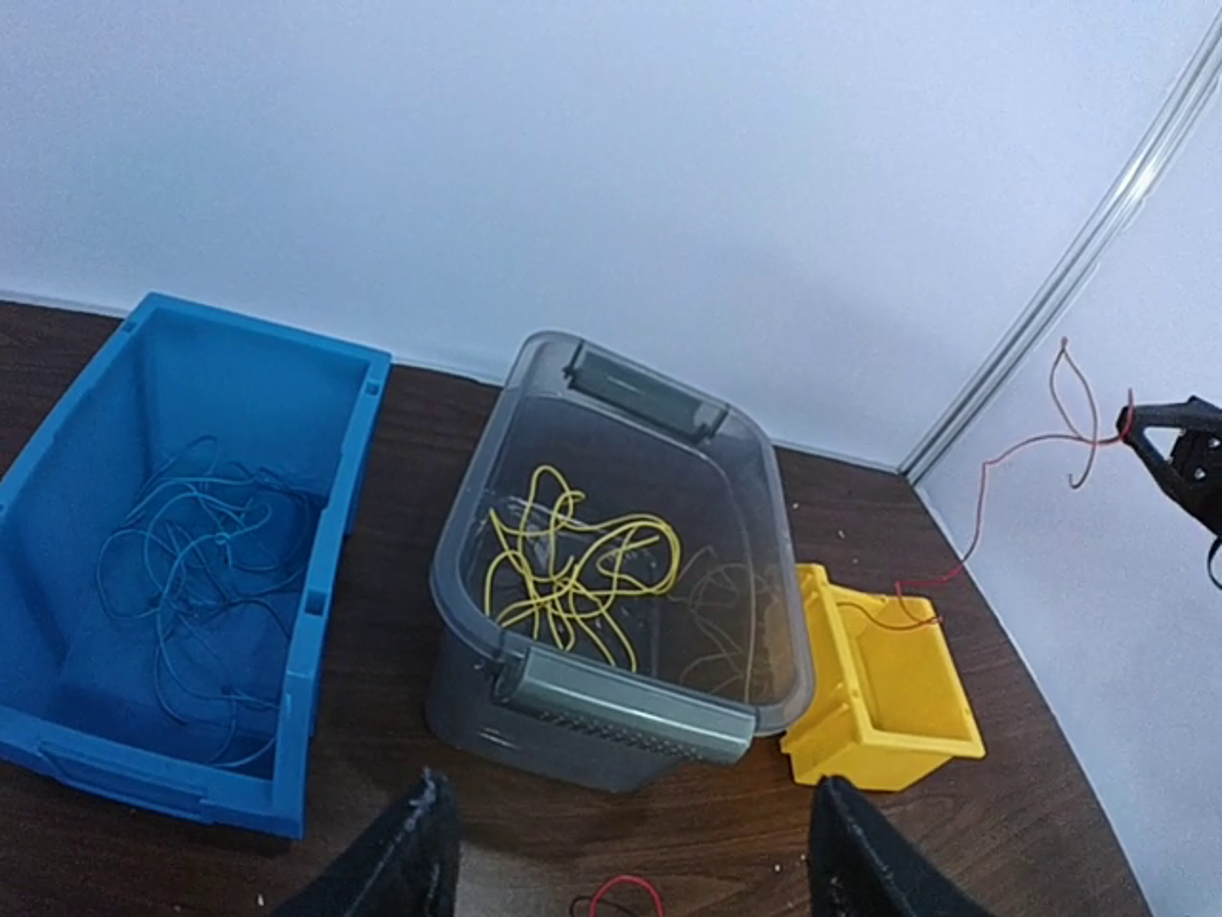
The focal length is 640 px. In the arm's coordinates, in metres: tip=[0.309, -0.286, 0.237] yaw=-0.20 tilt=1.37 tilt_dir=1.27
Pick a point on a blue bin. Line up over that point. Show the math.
Blue bin: at (163, 650)
Spot straight below the gripper: below the picture
Gap right in the picture ≈ -0.160 m
Gap up in the picture ≈ 0.113 m
Picture right, in the arm's axes = (cos(yaw), sin(yaw)) = (cos(-0.20), sin(-0.20)) = (0.980, -0.199)
Picture up, in the arm's axes = (-sin(yaw), cos(yaw)) = (0.199, 0.980)
Move = gap right · picture right + gap up · picture up = -0.160 · (0.980, -0.199) + 0.113 · (0.199, 0.980) = (-0.134, 0.143) m
Goal = tip + move = (0.309, -0.286) + (-0.134, 0.143) = (0.175, -0.143) m
Length of the move = √((-0.134)² + 0.143²) = 0.196 m
Lined up to begin with (within 0.02 m)? 0.196 ≥ 0.02, so no
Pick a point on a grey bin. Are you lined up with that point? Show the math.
Grey bin: at (638, 440)
Spot straight below the gripper: below the picture
Gap right in the picture ≈ 0.067 m
Gap up in the picture ≈ 0.320 m
Picture right, in the arm's axes = (cos(yaw), sin(yaw)) = (cos(-0.20), sin(-0.20)) = (0.980, -0.199)
Picture up, in the arm's axes = (-sin(yaw), cos(yaw)) = (0.199, 0.980)
Move = gap right · picture right + gap up · picture up = 0.067 · (0.980, -0.199) + 0.320 · (0.199, 0.980) = (0.129, 0.300) m
Goal = tip + move = (0.309, -0.286) + (0.129, 0.300) = (0.438, 0.014) m
Length of the move = √(0.129² + 0.300²) = 0.327 m
Lined up (within 0.02 m)? 0.327 ≥ 0.02, so no
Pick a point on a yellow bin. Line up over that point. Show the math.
Yellow bin: at (913, 702)
Spot straight below the gripper: below the picture
Gap right in the picture ≈ 0.319 m
Gap up in the picture ≈ 0.200 m
Picture right, in the arm's axes = (cos(yaw), sin(yaw)) = (cos(-0.20), sin(-0.20)) = (0.980, -0.199)
Picture up, in the arm's axes = (-sin(yaw), cos(yaw)) = (0.199, 0.980)
Move = gap right · picture right + gap up · picture up = 0.319 · (0.980, -0.199) + 0.200 · (0.199, 0.980) = (0.352, 0.133) m
Goal = tip + move = (0.309, -0.286) + (0.352, 0.133) = (0.661, -0.153) m
Length of the move = √(0.352² + 0.133²) = 0.376 m
Lined up to begin with (within 0.02 m)? 0.376 ≥ 0.02, so no
